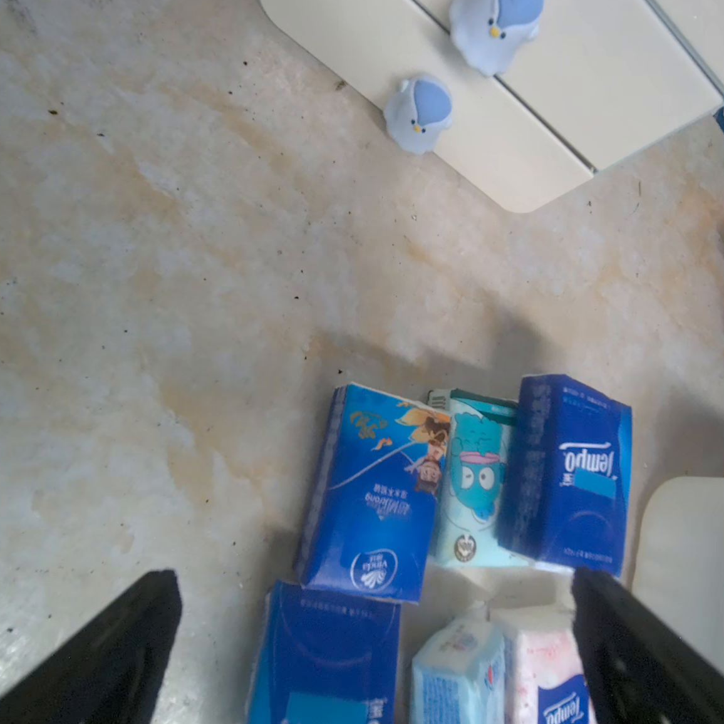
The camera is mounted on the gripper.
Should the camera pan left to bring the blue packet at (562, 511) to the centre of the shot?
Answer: No
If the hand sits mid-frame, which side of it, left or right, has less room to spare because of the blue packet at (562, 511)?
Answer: Right
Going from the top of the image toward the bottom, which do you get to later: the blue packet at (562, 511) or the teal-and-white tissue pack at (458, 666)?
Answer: The teal-and-white tissue pack
